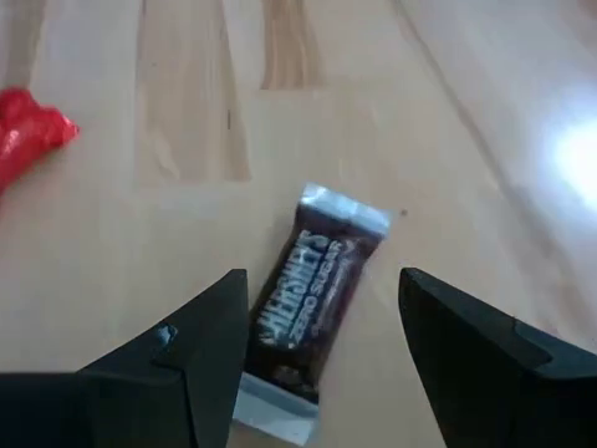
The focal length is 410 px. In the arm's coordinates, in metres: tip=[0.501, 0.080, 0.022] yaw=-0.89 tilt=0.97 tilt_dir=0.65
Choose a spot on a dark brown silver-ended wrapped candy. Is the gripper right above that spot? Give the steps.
Dark brown silver-ended wrapped candy: pixel (309, 299)
Where the gripper would land: (332, 307)
Gap right in the picture ≈ -0.007 m
Gap up in the picture ≈ 0.003 m
Picture right, in the arm's axes = (cos(yaw), sin(yaw)) = (cos(-0.89), sin(-0.89)) = (0.629, -0.777)
Picture up, in the arm's axes = (-sin(yaw), cos(yaw)) = (0.777, 0.629)
Move = gap right × picture right + gap up × picture up = -0.007 × (0.629, -0.777) + 0.003 × (0.777, 0.629) = (-0.002, 0.007) m
Target = tip + move = (0.501, 0.080) + (-0.002, 0.007) = (0.499, 0.087) m
Distance to move = √((-0.002)² + 0.007²) = 0.007 m
Lined up (within 0.02 m)? 0.007 < 0.02, so yes
